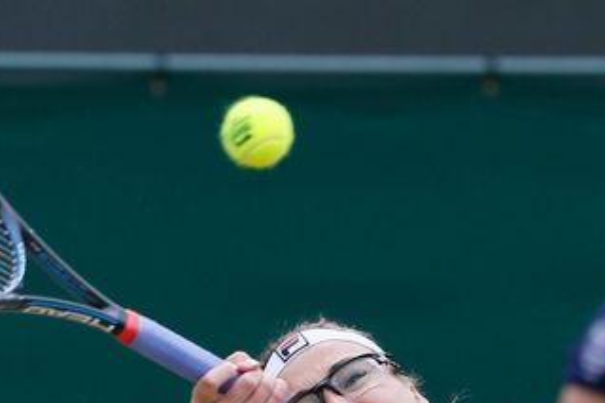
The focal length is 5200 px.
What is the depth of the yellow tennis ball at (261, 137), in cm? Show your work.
Edges: (219, 132), (295, 132)
True span ~ 13.8 cm
Span in the image = 295 - 219 = 76 px
Depth = focal length * true span / span in the image = 5200 * 13.8 / 76 = 944.2 cm
